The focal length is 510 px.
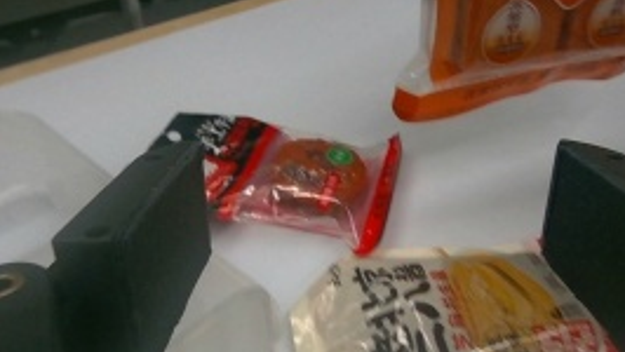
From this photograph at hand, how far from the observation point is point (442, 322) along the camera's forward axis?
22.4 centimetres

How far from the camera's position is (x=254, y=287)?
14.8 cm

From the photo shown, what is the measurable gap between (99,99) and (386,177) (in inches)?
9.62

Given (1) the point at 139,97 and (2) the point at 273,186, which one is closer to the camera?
(2) the point at 273,186

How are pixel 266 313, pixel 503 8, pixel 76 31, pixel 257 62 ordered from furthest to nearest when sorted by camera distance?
pixel 76 31, pixel 257 62, pixel 503 8, pixel 266 313

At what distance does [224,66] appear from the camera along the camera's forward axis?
0.46m

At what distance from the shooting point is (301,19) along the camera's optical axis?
0.56 meters

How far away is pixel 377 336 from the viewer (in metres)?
0.22

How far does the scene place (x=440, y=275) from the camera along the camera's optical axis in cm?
24.8

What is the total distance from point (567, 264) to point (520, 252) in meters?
0.19

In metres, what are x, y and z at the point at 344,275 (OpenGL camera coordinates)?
(0.016, -0.050, -0.252)

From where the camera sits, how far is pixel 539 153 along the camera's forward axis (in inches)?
14.18

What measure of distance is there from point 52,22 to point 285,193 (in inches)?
84.98

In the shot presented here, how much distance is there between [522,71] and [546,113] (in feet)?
0.47

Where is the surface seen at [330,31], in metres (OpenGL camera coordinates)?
(0.019, 0.150, -0.534)

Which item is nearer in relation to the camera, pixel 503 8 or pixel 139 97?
pixel 503 8

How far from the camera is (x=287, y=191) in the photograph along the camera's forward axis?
0.964 feet

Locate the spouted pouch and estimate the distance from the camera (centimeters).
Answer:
[459,329], 22.1 centimeters
